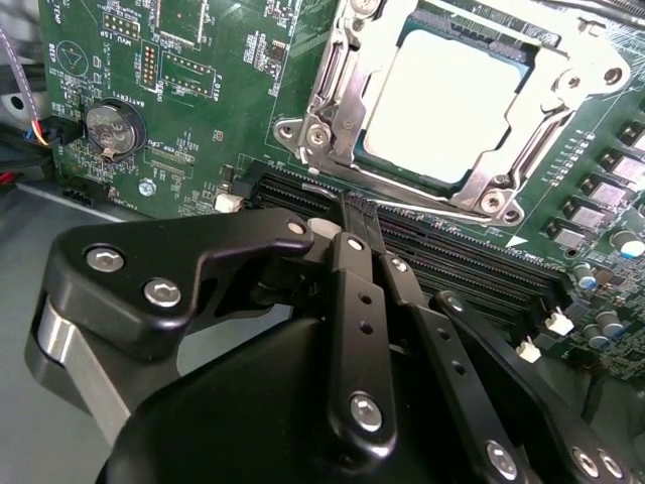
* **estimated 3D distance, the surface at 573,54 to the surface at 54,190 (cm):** 21.0
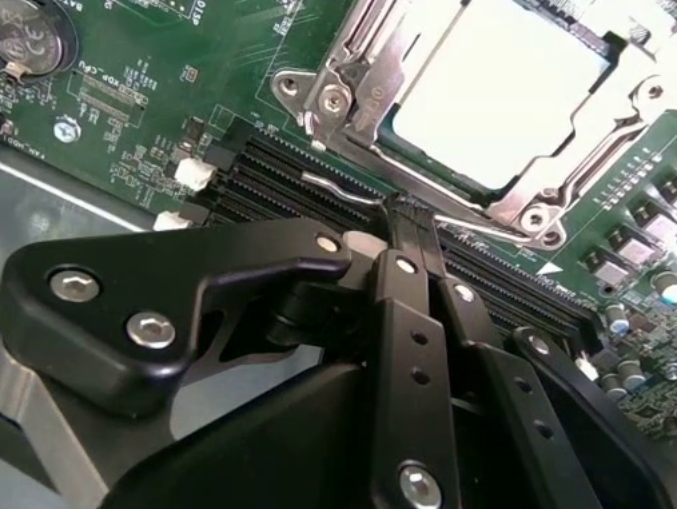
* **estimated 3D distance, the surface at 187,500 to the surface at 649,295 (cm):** 17.4
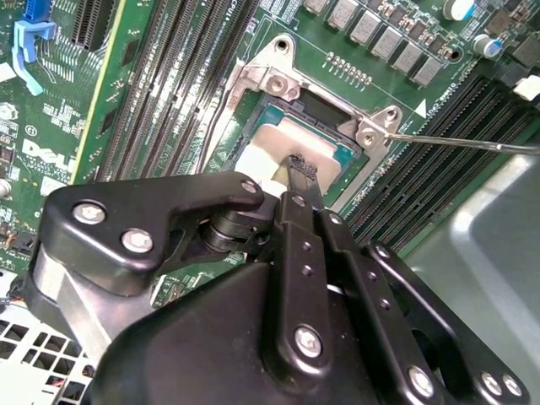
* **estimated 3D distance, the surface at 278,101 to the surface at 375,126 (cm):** 4.3
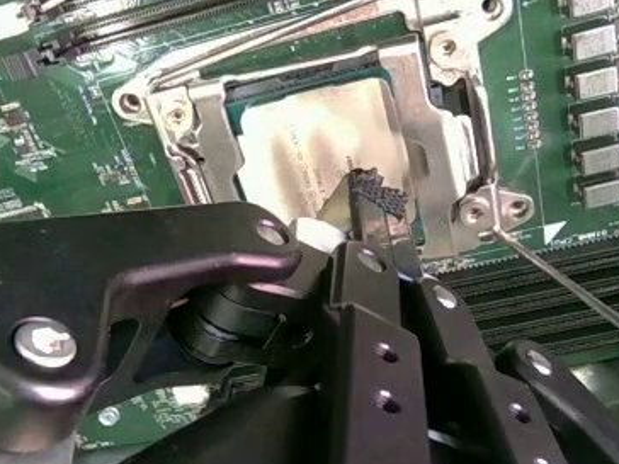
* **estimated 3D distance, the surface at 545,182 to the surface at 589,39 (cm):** 4.1
